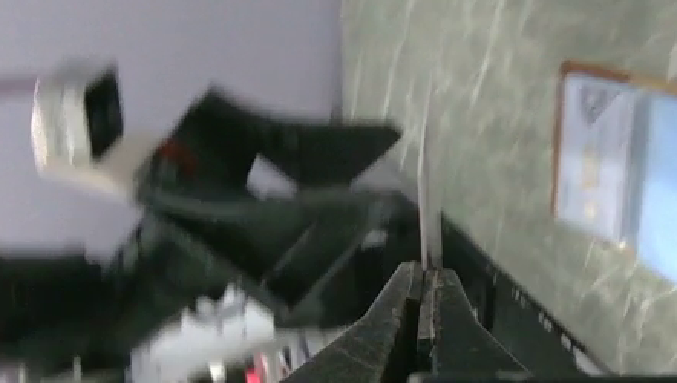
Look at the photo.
- pixel (45, 166) camera distance (cm): 36
- spatial distance pixel (489, 299) to pixel (45, 166) (cm): 34
- pixel (363, 224) distance from viewpoint (cm): 34
- pixel (385, 327) z-depth (cm): 10
